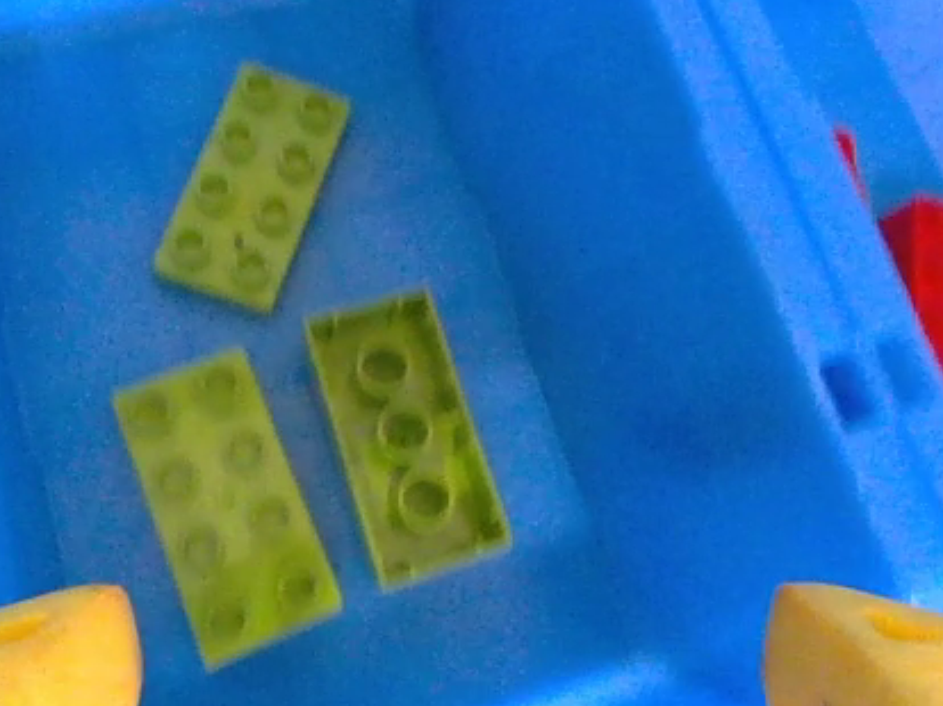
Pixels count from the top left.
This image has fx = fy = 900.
Operator: Pushed sideways the short way to the frame's border, which border does the lime green lego located at (231, 242) hit, right or left? Answer in JSON.
Robot: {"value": "left"}
Operator: Turning the photo 90 degrees so its left edge becomes the bottom, would the long lime green brick located at (235, 527) be below or above the gripper? Answer in JSON.
Robot: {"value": "below"}
